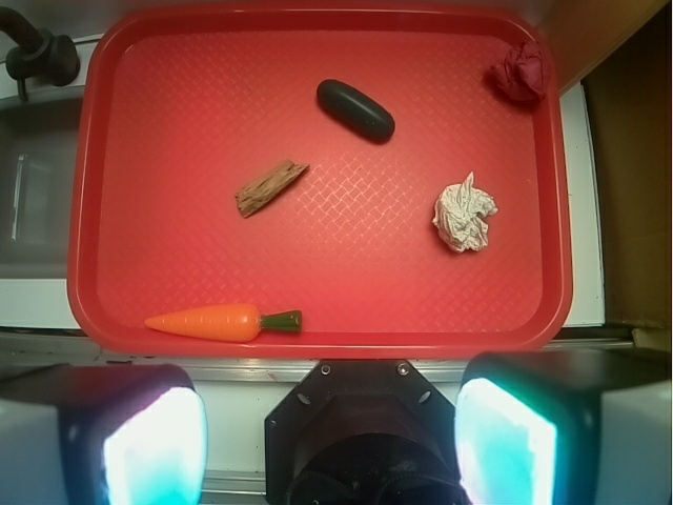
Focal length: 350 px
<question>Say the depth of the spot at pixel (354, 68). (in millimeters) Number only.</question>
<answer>305</answer>
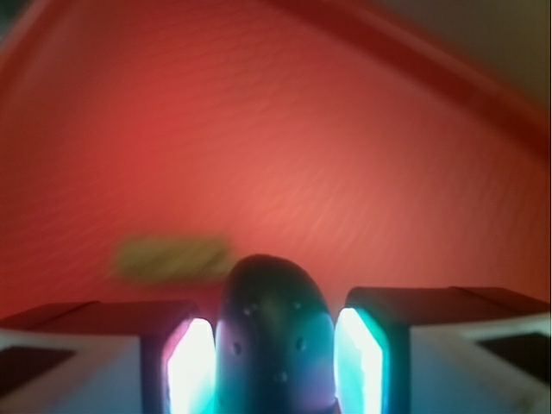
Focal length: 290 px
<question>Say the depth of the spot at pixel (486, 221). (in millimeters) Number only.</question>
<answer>144</answer>
